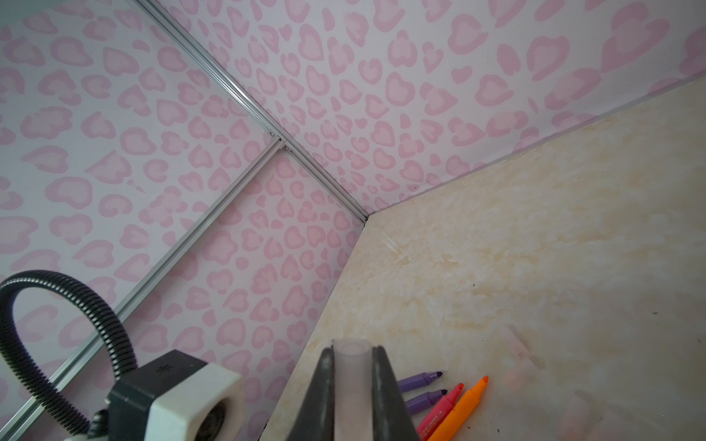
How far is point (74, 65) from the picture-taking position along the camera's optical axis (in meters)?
0.585

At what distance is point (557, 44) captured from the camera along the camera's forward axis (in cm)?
39.6

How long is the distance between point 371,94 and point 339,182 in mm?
344

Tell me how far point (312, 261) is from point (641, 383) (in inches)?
28.32

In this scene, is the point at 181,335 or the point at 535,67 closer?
the point at 535,67

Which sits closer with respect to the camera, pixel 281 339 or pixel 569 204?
pixel 569 204

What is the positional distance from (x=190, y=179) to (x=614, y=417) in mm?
849

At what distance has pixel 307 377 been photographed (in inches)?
22.19

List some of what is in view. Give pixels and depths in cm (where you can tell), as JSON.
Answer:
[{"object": "frosted clear cap", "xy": [352, 381]}, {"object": "bench", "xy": [535, 248], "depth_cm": 35.2}]

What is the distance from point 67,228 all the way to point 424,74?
32.16 inches

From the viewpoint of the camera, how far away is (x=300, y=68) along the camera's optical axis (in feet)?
2.102

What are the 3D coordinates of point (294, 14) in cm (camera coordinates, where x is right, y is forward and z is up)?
(-12.6, 55.3, 43.3)

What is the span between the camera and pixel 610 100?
413 millimetres

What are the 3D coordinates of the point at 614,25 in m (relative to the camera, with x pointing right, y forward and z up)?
(0.379, 0.356, 0.265)

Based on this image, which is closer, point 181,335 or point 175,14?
point 181,335

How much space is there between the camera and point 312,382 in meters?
0.073

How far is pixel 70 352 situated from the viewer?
1.615ft

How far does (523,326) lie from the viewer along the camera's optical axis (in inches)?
11.93
